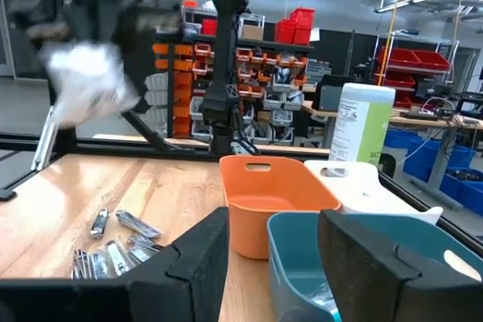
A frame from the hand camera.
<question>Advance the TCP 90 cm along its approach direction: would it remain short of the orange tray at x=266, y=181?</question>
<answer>no</answer>
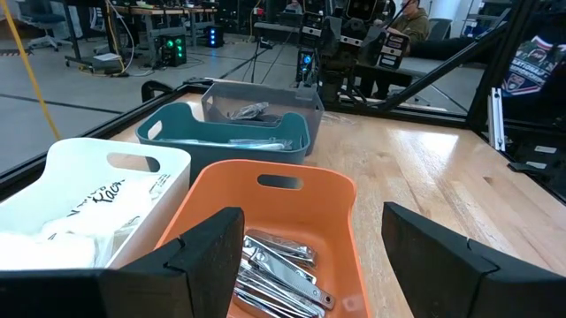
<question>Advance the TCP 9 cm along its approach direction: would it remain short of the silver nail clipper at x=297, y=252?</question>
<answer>yes</answer>
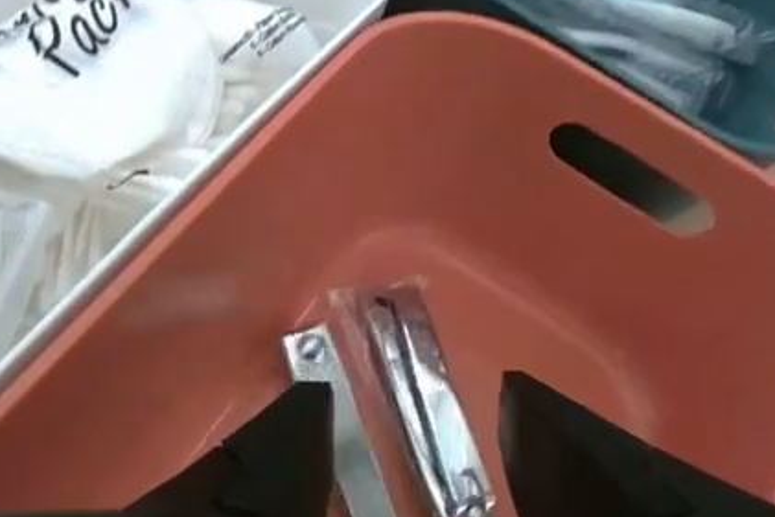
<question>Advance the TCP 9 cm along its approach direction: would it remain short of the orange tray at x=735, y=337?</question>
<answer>no</answer>
